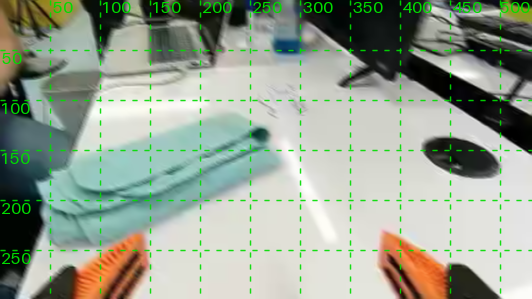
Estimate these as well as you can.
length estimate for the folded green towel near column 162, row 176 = 25 centimetres
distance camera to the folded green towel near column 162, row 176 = 32 centimetres
